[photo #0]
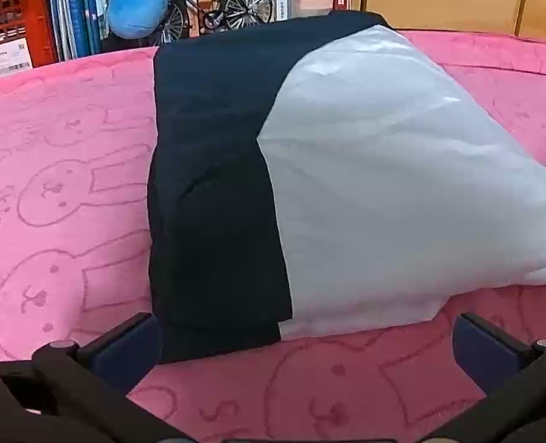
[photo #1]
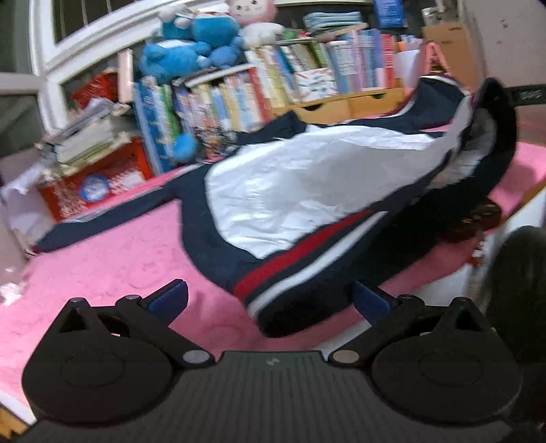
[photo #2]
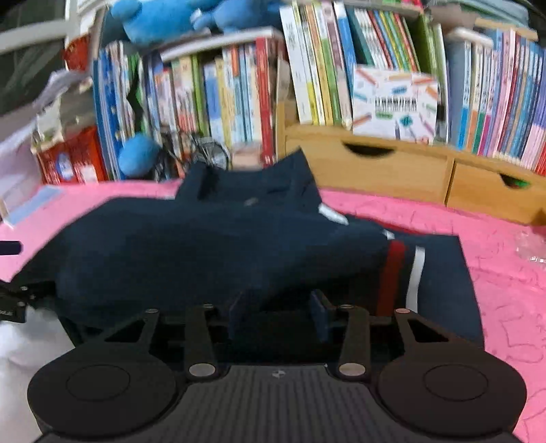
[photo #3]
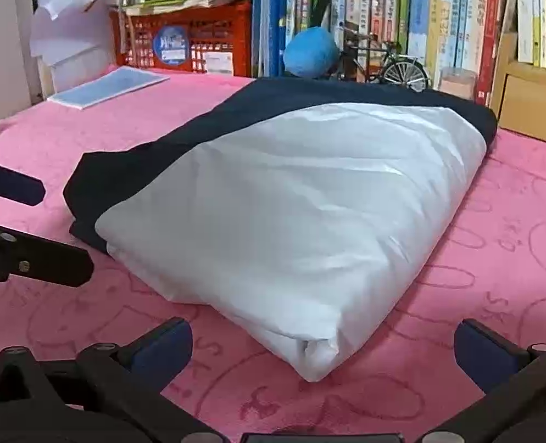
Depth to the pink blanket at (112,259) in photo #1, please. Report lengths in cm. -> 30.1
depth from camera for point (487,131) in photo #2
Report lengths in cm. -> 25.6
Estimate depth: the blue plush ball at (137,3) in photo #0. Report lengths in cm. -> 43.2
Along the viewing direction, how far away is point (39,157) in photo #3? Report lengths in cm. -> 44.8
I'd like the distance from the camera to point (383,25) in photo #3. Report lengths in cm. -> 51.8
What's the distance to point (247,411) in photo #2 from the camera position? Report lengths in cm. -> 4.3
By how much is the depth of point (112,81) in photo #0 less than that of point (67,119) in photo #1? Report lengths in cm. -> 22.6
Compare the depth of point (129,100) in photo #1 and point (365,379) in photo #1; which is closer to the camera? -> point (365,379) in photo #1
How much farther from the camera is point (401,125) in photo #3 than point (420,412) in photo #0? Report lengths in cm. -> 13.0
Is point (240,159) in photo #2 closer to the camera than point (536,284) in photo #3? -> nope
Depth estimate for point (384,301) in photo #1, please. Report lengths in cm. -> 9.7
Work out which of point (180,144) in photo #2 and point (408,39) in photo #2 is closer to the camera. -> point (408,39) in photo #2
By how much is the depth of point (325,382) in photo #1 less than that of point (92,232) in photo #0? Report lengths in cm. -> 21.3
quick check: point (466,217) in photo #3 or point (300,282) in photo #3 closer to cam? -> point (300,282) in photo #3
